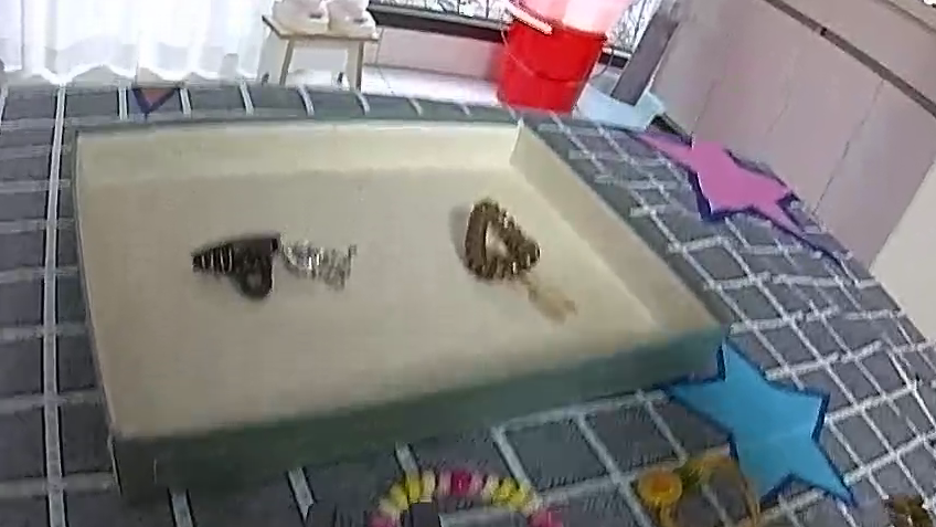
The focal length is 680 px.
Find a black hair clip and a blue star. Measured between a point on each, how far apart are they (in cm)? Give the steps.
Black hair clip: at (247, 259), depth ≈ 29.8 cm
Blue star: at (775, 423), depth ≈ 31.8 cm
Offset in the image plane ≈ 28.2 cm
Depth offset = 31.8 − 29.8 = 2.0 cm
Total distance = √(offset in the image plane² + depth offset²) = √(28.2² + 2.0²) = 28.3 cm
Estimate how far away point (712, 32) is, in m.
1.843
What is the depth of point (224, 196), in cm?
35.4
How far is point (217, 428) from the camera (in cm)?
20.5
